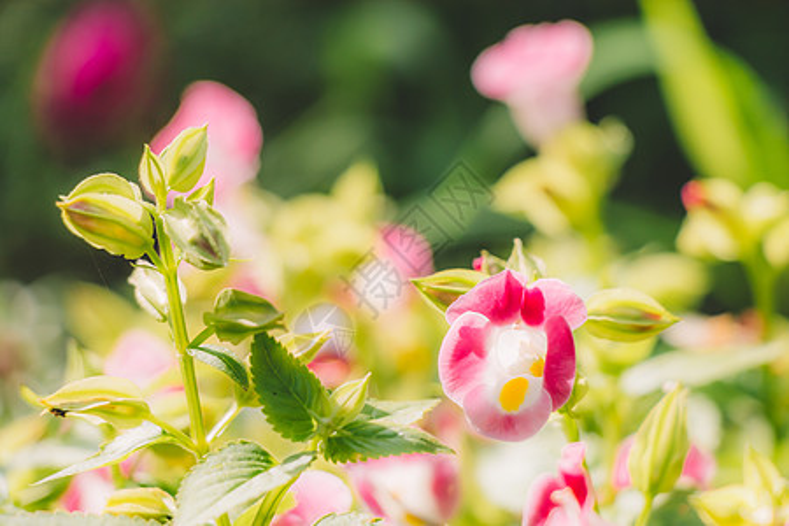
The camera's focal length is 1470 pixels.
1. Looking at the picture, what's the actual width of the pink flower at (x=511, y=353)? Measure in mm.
26
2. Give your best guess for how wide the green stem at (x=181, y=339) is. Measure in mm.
3
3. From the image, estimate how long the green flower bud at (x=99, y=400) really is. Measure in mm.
21
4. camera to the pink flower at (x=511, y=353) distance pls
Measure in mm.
291
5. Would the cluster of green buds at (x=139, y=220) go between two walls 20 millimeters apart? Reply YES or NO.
NO
